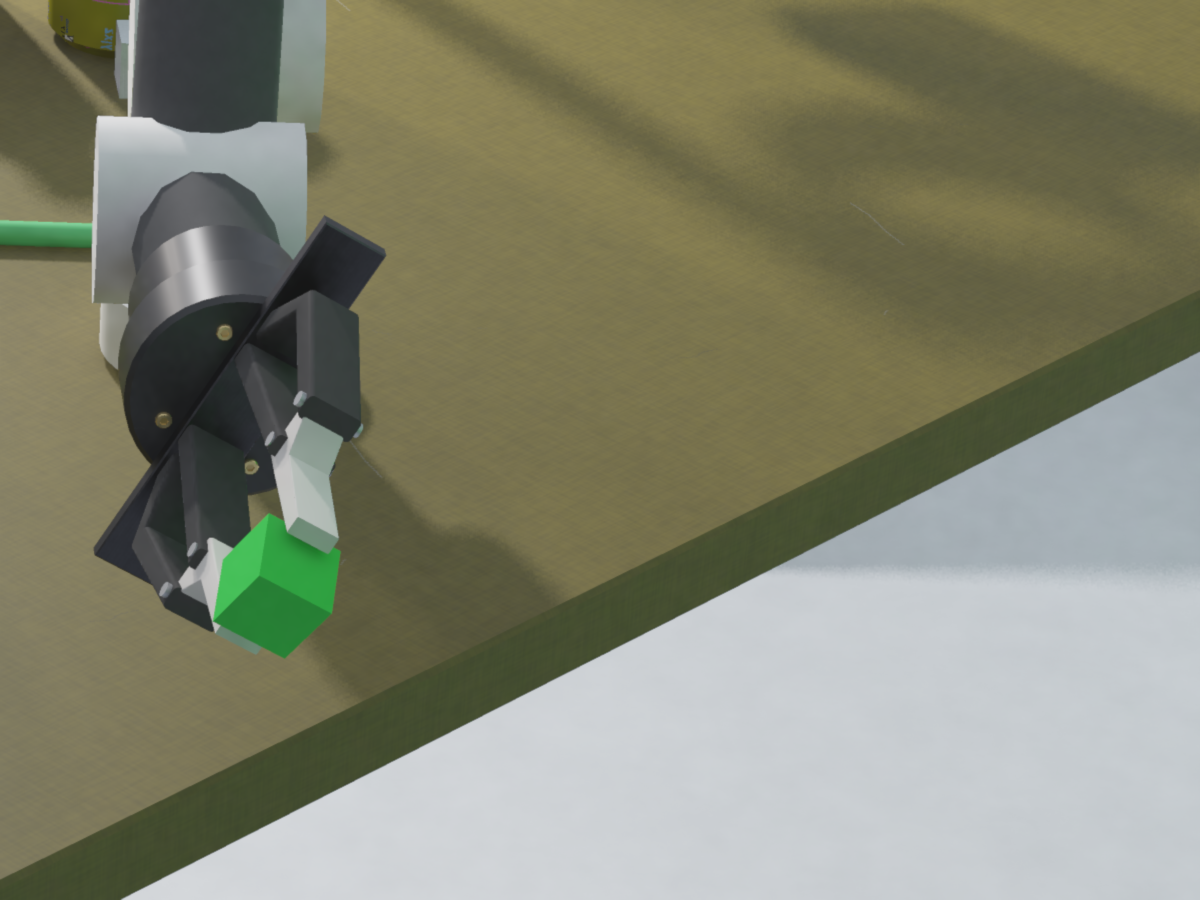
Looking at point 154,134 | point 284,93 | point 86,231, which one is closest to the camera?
point 154,134

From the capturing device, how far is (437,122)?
1958mm

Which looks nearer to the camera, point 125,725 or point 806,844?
point 125,725

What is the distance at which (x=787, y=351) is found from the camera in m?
1.794

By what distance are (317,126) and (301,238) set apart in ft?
0.543

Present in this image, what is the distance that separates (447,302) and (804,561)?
163.3 cm

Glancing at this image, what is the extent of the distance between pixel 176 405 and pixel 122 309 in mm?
289

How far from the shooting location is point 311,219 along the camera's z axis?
1864 mm

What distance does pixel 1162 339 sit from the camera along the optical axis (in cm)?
186.2

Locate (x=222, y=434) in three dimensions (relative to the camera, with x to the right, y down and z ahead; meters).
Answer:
(-0.114, -0.005, 1.430)

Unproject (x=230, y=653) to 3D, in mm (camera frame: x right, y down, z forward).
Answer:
(-121, 67, 1559)

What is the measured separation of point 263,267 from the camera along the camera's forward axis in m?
1.440

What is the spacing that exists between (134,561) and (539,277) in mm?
419

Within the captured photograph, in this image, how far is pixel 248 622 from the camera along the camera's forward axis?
4.333ft

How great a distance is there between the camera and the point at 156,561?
1396 mm

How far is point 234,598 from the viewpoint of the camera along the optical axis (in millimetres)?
1315

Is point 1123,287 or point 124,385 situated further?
point 1123,287

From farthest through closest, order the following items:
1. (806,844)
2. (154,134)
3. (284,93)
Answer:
(806,844) > (284,93) > (154,134)

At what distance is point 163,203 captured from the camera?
4.963ft

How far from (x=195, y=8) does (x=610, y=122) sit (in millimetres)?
446

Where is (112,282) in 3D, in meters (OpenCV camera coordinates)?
(-0.157, -0.054, 1.531)

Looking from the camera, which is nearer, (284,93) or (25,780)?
(25,780)

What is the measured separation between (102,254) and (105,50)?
0.471 m
